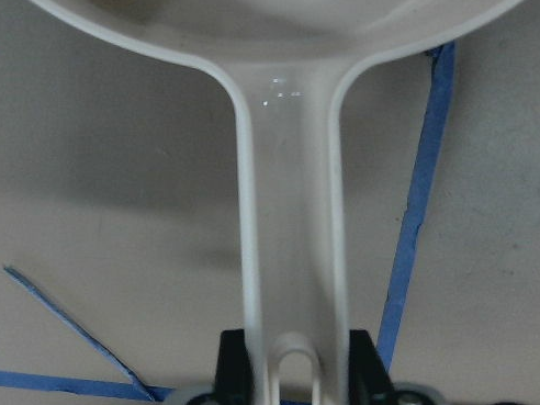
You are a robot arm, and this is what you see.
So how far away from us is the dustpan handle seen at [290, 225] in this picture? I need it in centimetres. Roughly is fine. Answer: 16 cm
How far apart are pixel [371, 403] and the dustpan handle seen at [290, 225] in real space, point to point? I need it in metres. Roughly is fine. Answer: 0.06 m
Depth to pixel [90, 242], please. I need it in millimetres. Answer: 250 mm
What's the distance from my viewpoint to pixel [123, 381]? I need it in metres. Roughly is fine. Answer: 0.27 m
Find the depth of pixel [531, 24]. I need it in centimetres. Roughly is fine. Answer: 22 cm
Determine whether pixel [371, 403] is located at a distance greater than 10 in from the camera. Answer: no
